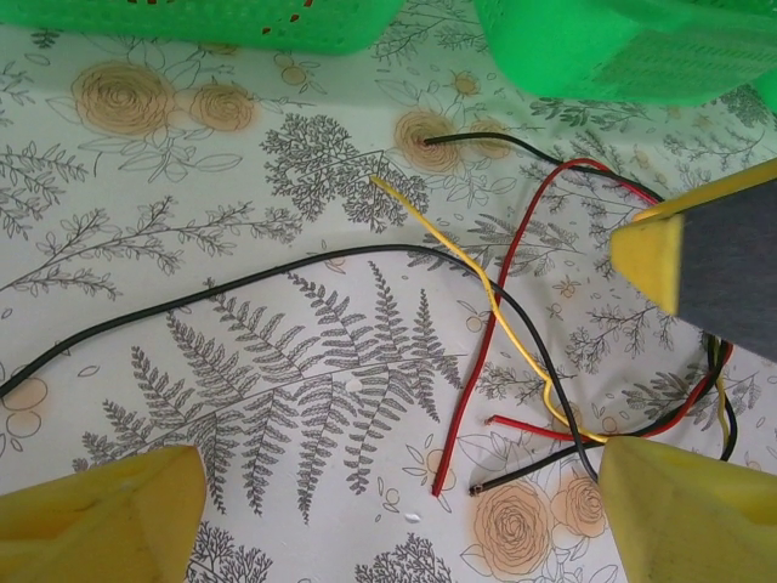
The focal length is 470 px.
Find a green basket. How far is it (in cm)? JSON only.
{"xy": [335, 27], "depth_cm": 22.3}
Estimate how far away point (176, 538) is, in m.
0.084
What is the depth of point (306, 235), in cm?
21.5
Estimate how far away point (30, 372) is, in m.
0.159
